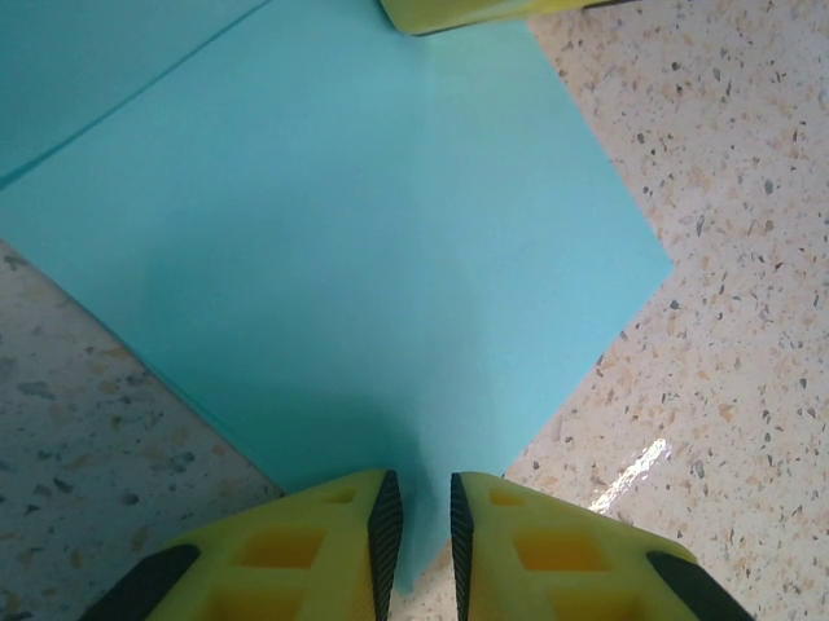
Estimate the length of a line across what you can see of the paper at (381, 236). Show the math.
Real size ≈ 9.4 cm
Edge pixels: (188, 61), (562, 400)
Size in the image = √((562 - 188)² + (400 - 61)²) = 505 px
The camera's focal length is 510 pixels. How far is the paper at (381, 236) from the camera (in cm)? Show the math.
Distance from the camera = focal length × real size / size in the image = 510 × 9.4 / 505 = 9.5 cm
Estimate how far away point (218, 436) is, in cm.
8.2
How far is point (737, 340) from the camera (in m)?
0.13
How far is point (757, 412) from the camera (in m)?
0.14
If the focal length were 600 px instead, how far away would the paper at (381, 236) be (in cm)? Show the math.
Distance from the camera = focal length × real size / size in the image = 600 × 9.4 / 505 = 11.2 cm
